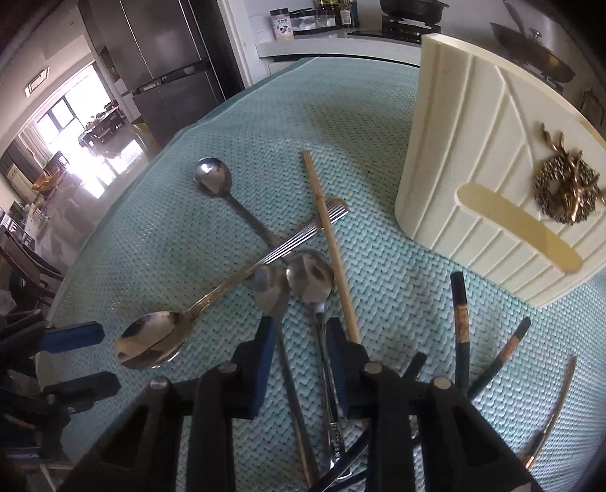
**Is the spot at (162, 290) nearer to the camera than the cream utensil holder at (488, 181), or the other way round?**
the cream utensil holder at (488, 181)

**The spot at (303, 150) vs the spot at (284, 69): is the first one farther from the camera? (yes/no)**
no

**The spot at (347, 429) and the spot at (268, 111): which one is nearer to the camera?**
the spot at (347, 429)

